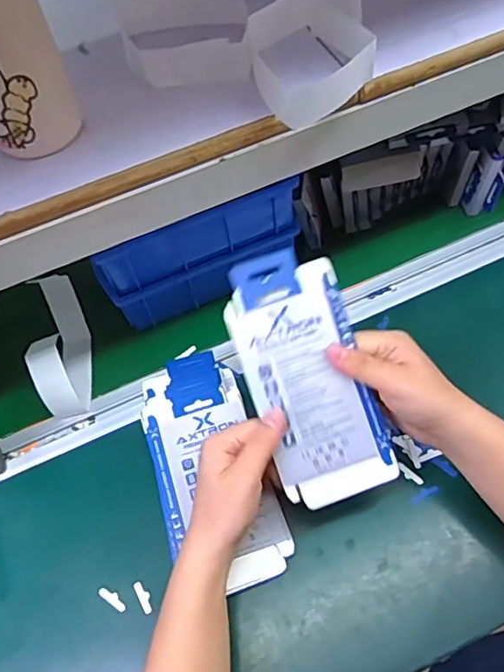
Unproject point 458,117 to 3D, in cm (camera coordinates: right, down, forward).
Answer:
(19.4, -20.4, 54.3)

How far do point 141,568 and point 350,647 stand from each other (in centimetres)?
18.0

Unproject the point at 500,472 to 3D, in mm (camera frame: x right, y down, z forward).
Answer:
(189, 104, 422)

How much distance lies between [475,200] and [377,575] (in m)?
0.401

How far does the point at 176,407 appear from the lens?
52.5cm

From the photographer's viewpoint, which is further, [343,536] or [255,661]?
[343,536]

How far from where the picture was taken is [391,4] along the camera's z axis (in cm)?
78.1

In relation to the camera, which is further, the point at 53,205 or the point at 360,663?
the point at 360,663

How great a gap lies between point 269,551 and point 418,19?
2.367 ft

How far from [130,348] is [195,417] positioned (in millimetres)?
126

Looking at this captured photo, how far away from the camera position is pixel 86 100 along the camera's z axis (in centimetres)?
43.0

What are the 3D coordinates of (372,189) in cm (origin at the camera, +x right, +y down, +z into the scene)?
(12.8, -15.4, 61.0)

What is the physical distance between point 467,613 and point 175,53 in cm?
47.0

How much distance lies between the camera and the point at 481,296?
1.917 ft

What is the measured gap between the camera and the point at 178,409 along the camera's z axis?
1.717 ft

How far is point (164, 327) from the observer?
1.975ft

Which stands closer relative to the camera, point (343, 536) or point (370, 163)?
point (343, 536)

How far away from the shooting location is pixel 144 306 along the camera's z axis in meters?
0.561

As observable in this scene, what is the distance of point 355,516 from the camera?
0.480m

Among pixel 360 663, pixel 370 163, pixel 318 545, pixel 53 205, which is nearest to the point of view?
pixel 53 205

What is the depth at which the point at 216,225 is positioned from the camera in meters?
0.524

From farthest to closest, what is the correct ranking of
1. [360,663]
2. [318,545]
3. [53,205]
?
[318,545] > [360,663] > [53,205]

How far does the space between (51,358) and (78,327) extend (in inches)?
2.45
